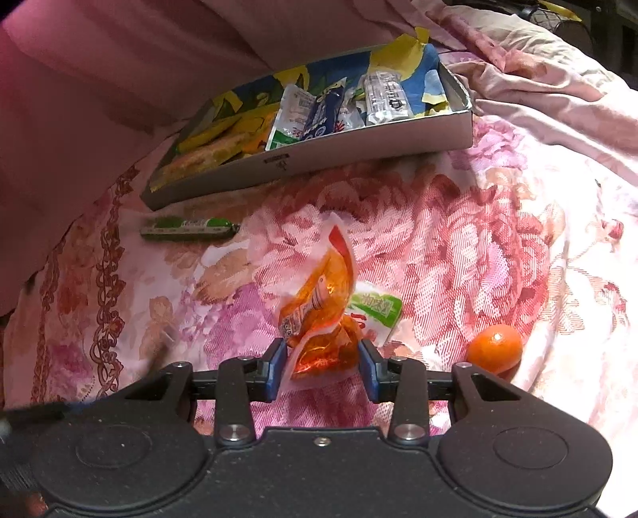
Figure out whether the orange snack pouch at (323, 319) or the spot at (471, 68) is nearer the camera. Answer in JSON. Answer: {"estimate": "orange snack pouch at (323, 319)"}
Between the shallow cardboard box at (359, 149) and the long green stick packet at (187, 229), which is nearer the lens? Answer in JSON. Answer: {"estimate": "shallow cardboard box"}
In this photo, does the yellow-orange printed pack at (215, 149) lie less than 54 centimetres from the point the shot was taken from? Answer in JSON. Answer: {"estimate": true}
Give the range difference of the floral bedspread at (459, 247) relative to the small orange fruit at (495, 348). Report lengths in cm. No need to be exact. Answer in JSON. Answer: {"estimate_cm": 5}
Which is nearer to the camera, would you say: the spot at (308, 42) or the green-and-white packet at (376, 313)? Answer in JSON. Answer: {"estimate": "green-and-white packet at (376, 313)"}
